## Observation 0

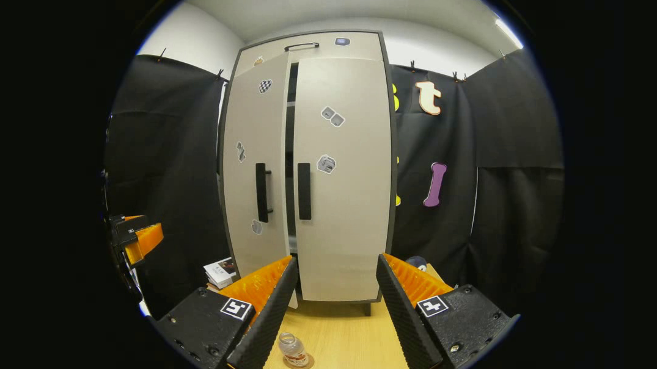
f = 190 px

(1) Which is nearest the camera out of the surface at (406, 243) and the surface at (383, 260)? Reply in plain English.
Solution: For the surface at (406, 243) versus the surface at (383, 260), closer to the camera is the surface at (383, 260).
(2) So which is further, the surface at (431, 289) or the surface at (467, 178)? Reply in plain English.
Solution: For the surface at (431, 289) versus the surface at (467, 178), the deeper object is the surface at (467, 178).
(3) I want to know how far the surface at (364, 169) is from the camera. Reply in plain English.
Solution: The distance between the camera and the surface at (364, 169) comes out to 41.3 cm.
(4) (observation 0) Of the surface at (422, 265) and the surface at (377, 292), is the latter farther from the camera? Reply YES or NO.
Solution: NO
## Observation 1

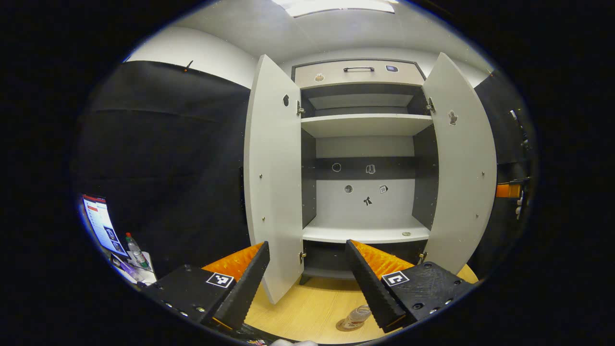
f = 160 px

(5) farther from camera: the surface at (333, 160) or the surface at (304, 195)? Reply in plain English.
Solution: Out of the surface at (333, 160) and the surface at (304, 195), the one further from the camera is the surface at (333, 160).
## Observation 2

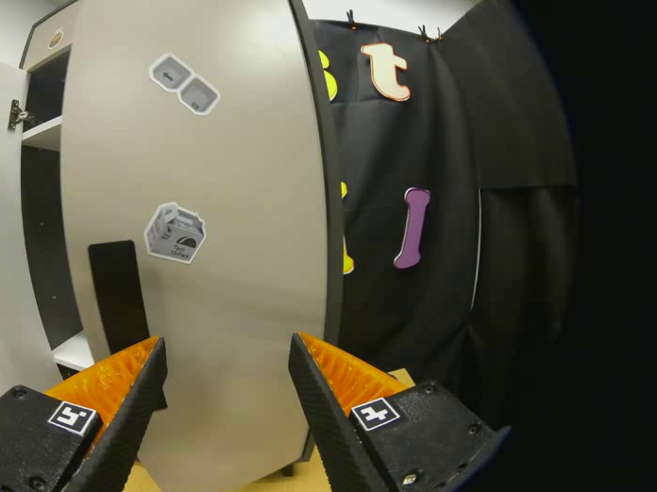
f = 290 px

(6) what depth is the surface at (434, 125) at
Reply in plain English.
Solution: The z-distance from the camera to the surface at (434, 125) is 84.5 cm.
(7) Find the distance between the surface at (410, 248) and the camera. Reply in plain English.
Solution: The z-distance from the camera to the surface at (410, 248) is 89.1 cm.
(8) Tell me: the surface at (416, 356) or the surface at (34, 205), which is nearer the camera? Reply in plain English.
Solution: When the surface at (416, 356) and the surface at (34, 205) are compared by distance to the camera, the closer is the surface at (34, 205).
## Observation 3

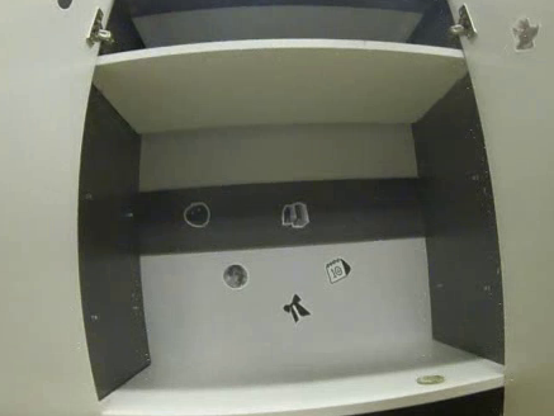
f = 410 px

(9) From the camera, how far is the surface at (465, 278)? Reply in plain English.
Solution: The surface at (465, 278) has a depth from the camera of 50.1 cm.
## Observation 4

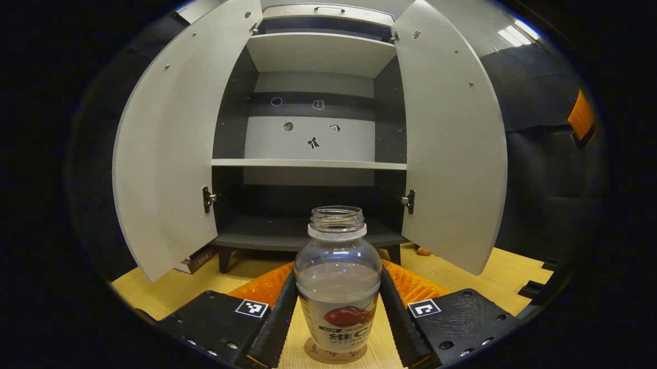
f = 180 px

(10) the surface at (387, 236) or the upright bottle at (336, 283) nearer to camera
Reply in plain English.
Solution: Looking at the surface at (387, 236) and the upright bottle at (336, 283), the camera sits closer to the upright bottle at (336, 283).
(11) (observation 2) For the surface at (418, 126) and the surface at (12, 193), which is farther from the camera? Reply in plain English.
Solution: From the camera's viewpoint, the farther of the surface at (418, 126) and the surface at (12, 193) is the surface at (418, 126).
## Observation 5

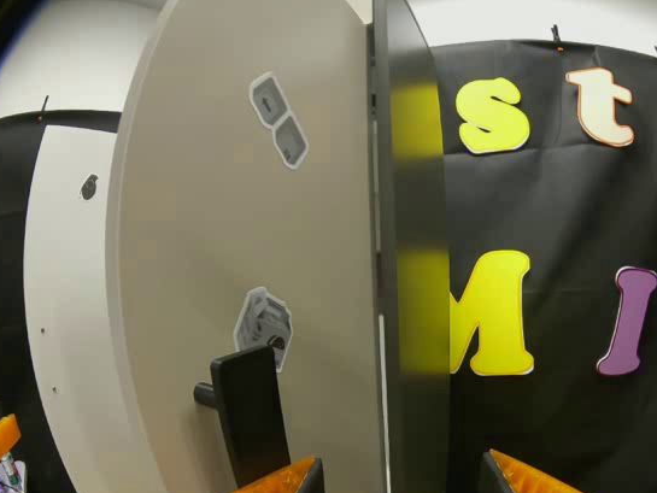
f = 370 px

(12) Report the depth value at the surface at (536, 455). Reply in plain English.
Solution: The z-distance from the camera to the surface at (536, 455) is 60.7 cm.
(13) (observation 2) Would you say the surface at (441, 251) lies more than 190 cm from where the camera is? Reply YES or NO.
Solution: NO
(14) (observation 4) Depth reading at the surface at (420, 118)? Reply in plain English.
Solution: The surface at (420, 118) has a depth from the camera of 33.3 cm.
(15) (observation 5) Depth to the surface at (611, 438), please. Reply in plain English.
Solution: The distance between the lens and the surface at (611, 438) is 52.7 cm.
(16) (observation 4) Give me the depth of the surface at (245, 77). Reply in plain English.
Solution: From the look of it, the surface at (245, 77) is 42.5 cm from the camera.
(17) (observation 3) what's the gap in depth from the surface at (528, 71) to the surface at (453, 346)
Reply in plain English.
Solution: From the camera, the surface at (453, 346) is more distant than the surface at (528, 71) by 21.4 cm.
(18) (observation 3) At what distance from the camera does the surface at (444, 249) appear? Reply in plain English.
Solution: The estimated depth of the surface at (444, 249) from the camera is 56.9 cm.
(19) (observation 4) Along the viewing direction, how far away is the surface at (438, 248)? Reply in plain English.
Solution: The estimated depth of the surface at (438, 248) from the camera is 27.9 cm.
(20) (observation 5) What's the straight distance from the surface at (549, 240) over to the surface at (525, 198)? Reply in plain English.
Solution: The direct distance between the surface at (549, 240) and the surface at (525, 198) works out to 11.8 cm.
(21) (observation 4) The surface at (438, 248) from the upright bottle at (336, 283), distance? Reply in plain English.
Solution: Taking depth into account, the surface at (438, 248) and the upright bottle at (336, 283) are 28.6 cm apart.
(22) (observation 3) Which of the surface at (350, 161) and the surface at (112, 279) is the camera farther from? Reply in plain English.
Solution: Looking at the surface at (350, 161) and the surface at (112, 279), the one further back is the surface at (350, 161).
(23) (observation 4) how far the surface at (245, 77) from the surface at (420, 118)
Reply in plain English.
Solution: distance from the surface at (245, 77) to the surface at (420, 118) is roughly 51.8 cm
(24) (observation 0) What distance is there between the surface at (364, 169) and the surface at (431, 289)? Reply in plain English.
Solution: A straight line from the surface at (364, 169) to the surface at (431, 289) would be 35.3 cm long.
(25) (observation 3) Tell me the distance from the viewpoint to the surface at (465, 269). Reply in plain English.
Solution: The distance between the camera and the surface at (465, 269) comes out to 50.1 cm.
